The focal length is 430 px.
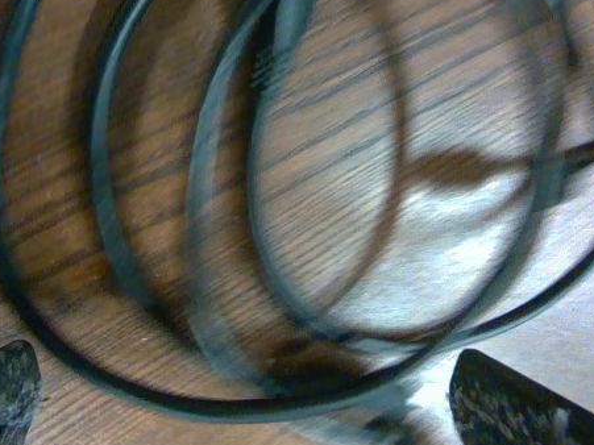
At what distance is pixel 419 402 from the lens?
16.4cm

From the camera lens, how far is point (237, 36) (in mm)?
119

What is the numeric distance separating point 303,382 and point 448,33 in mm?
127

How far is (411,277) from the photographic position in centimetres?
15.6

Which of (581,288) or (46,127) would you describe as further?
(581,288)

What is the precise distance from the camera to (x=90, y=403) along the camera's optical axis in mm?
115

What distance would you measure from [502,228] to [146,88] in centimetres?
13.7

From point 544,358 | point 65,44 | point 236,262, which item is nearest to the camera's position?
point 65,44

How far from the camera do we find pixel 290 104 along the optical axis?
0.129 m

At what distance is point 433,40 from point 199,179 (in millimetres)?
92

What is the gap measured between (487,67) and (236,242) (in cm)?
11.0

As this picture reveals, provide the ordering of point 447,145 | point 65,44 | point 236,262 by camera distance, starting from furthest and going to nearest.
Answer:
point 447,145
point 236,262
point 65,44

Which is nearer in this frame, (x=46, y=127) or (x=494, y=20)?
(x=46, y=127)

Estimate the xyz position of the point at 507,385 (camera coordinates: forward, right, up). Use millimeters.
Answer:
(82, 38, -30)

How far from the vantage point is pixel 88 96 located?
0.105 metres

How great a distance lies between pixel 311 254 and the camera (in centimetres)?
13.8

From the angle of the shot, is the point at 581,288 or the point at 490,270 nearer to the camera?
the point at 490,270

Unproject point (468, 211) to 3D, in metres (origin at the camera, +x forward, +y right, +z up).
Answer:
(0.162, 0.062, 0.004)

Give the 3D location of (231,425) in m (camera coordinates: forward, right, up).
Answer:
(0.134, -0.021, -0.064)

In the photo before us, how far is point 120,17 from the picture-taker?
0.106 meters

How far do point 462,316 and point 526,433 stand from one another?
0.094m

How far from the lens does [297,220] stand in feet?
0.440
